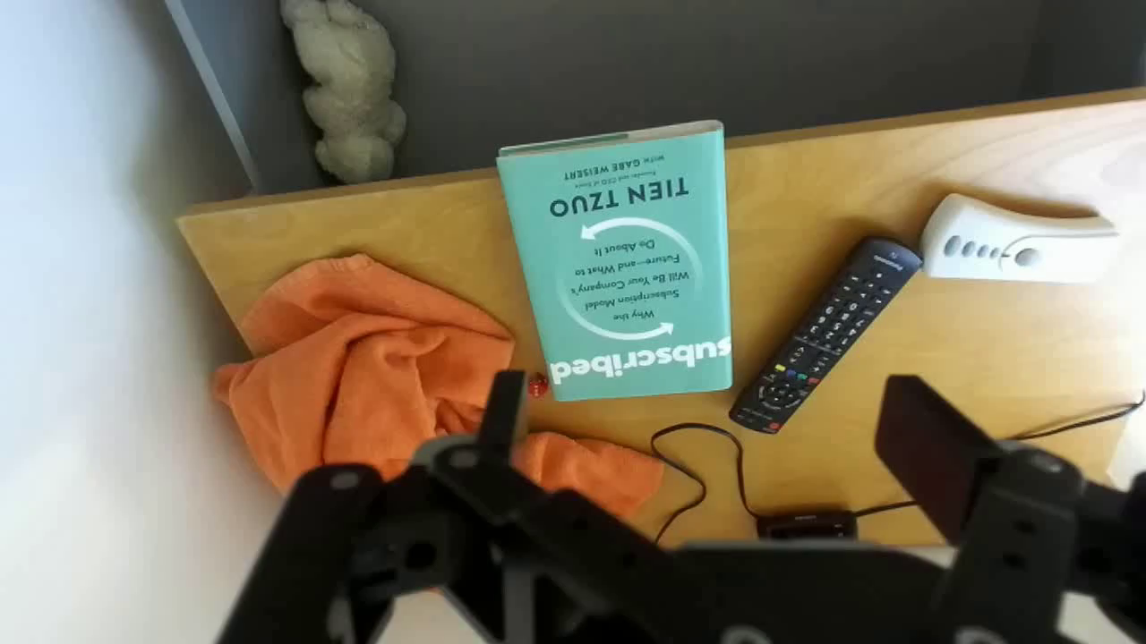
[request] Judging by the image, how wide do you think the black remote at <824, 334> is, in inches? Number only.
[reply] 1.8
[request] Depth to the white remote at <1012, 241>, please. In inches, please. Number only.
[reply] 18.0
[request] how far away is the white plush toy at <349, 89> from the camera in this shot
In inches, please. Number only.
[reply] 24.8
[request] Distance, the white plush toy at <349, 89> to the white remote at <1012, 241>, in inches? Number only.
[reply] 22.6
